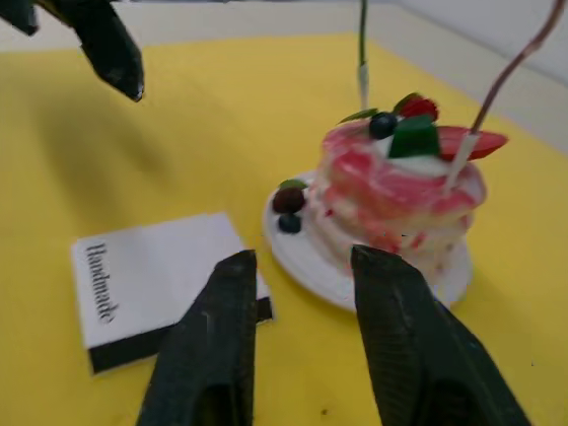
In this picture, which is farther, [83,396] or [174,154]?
[174,154]

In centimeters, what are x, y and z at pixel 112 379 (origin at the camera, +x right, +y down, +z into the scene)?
(-7.3, 7.1, 16.3)

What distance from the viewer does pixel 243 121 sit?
341 millimetres

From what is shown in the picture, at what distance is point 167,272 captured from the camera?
0.656 ft

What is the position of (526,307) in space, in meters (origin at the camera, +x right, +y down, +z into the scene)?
(0.145, 0.057, 0.238)

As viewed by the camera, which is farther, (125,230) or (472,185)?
(125,230)

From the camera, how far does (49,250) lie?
20.6cm

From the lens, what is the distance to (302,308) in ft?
0.69

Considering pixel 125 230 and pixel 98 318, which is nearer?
pixel 98 318

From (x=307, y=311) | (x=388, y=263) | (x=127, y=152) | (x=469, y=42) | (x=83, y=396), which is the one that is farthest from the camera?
(x=469, y=42)

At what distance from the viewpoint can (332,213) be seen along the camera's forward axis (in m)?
0.20

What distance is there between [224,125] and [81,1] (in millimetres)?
136

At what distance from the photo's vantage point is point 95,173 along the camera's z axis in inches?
10.14

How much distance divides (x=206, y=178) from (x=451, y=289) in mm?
169

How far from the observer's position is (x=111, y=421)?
15.1 cm

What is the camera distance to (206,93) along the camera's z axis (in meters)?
0.37

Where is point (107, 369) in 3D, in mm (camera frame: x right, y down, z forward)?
(-74, 65, 160)

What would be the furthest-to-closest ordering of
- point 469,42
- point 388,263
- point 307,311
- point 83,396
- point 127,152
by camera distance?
point 469,42
point 127,152
point 307,311
point 83,396
point 388,263

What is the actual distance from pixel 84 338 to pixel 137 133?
0.18 m

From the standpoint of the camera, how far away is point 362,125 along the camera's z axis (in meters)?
0.20

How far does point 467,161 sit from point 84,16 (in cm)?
22.2

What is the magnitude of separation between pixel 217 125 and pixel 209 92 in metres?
0.06

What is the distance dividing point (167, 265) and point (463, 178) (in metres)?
0.15
